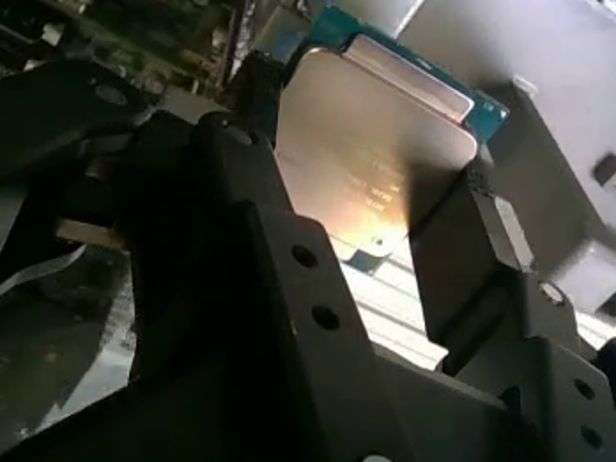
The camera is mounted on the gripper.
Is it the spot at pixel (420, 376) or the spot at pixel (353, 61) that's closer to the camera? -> The spot at pixel (420, 376) is the nearer one.
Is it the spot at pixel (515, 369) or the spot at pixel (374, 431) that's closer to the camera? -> The spot at pixel (374, 431) is the nearer one.
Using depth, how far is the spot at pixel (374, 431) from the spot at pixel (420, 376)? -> roughly 2.2 cm
